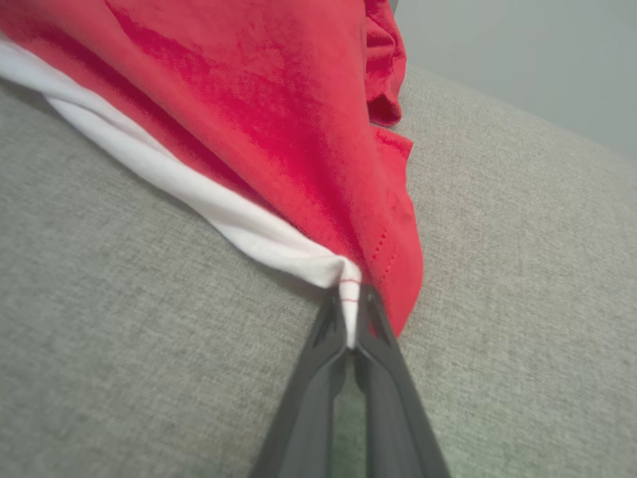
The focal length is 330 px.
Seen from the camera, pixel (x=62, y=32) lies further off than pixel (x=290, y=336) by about 4.6 cm.
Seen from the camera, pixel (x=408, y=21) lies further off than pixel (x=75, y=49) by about 37.7 cm.
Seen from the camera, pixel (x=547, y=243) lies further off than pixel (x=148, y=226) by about 3.0 cm.
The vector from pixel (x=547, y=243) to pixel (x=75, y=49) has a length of 20.6 cm.
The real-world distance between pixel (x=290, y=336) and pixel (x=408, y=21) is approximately 57.3 cm.
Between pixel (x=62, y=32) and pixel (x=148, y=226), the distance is 9.3 cm.
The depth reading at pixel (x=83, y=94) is 12.7 cm.
